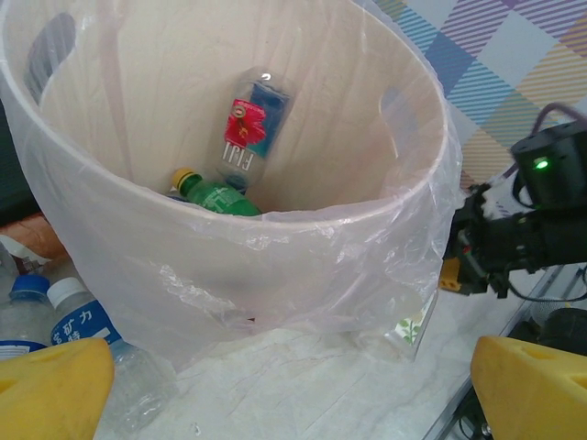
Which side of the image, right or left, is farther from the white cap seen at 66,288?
right
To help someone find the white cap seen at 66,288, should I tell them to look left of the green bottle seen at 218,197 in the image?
yes
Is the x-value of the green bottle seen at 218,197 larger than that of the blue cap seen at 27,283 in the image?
yes
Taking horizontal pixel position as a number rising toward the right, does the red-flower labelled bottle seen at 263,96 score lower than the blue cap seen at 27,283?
no
